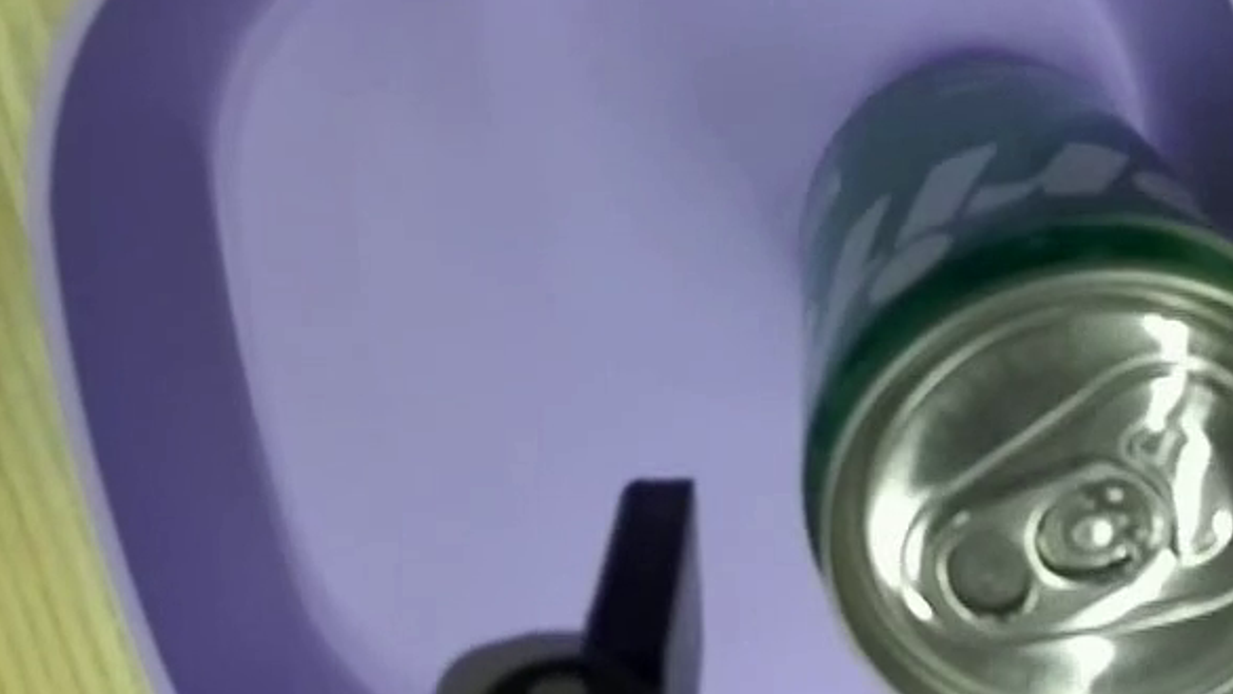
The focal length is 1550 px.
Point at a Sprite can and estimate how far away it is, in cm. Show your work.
Pixel: (1084, 448)
Edges: (836, 608), (1230, 242)
Span in the image = √((1230 − 836)² + (608 − 242)²) = 538 px
Actual span ≈ 5.3 cm
Depth = focal length × actual span / span in the image = 1550 × 5.3 / 538 = 15.3 cm
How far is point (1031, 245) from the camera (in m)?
0.15
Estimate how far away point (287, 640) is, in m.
0.27
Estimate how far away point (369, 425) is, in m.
0.26
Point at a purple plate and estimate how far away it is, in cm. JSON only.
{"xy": [475, 47], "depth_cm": 24.1}
